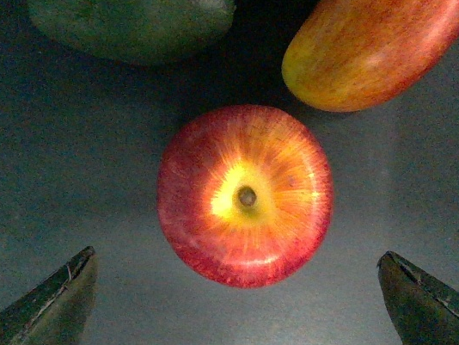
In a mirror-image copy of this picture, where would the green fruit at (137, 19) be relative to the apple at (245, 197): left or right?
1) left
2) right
2
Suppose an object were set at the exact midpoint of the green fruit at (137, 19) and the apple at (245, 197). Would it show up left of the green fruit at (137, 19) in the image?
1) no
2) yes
1
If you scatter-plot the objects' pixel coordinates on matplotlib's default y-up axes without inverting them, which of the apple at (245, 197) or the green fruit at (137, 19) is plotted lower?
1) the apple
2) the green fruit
2
